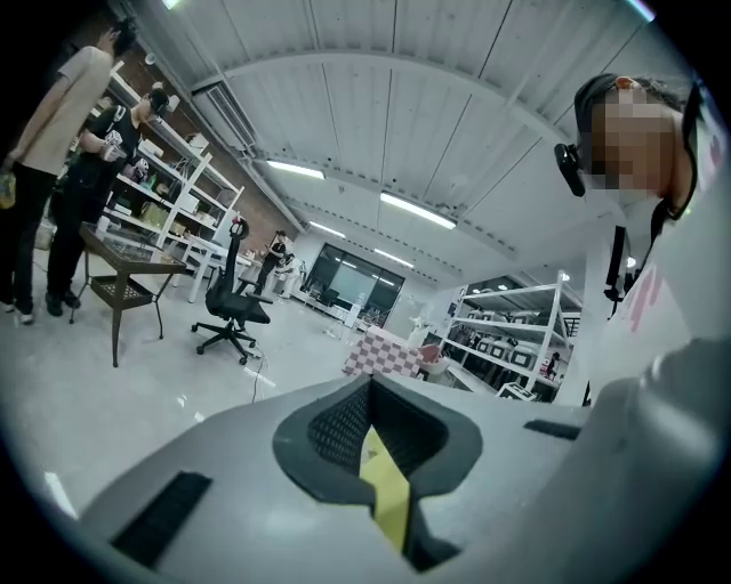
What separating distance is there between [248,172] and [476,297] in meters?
5.715

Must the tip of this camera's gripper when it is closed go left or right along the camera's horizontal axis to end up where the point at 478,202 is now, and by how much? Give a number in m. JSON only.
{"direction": "right", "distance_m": 1.651}

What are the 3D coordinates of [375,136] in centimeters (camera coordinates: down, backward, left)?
(-211.3, -189.0, -9.7)

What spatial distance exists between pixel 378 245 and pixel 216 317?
4.628m

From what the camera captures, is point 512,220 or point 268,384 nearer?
point 268,384

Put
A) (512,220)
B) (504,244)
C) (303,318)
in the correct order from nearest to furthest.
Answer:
(512,220)
(504,244)
(303,318)

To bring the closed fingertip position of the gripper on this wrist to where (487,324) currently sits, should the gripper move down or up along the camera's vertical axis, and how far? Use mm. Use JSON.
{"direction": "down", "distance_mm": 431}

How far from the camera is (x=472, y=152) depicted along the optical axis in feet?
4.921

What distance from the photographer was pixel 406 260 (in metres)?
5.316

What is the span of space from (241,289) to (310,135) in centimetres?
266.8

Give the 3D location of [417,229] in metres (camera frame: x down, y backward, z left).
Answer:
(-1.429, -3.842, -1.158)

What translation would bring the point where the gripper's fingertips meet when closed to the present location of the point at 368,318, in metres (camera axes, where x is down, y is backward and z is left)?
(0.909, -5.671, -0.002)

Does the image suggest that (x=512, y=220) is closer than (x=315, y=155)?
Yes

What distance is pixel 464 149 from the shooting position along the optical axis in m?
1.530

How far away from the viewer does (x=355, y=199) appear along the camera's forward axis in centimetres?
372.0

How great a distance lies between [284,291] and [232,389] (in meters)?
5.275

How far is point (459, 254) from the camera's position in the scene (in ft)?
12.884

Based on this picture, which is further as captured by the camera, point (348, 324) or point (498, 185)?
point (348, 324)

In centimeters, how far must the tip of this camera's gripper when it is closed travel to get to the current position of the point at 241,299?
194.5

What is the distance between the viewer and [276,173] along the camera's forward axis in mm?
3806

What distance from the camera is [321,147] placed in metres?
2.451

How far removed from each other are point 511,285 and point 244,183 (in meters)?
9.404

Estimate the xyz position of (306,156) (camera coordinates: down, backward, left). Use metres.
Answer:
(-2.655, -2.806, 1.214)

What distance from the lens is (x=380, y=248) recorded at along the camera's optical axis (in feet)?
17.843

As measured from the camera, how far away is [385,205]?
3493mm

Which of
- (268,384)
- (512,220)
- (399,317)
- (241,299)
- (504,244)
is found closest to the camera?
(268,384)

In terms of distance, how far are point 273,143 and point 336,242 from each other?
12.093 ft
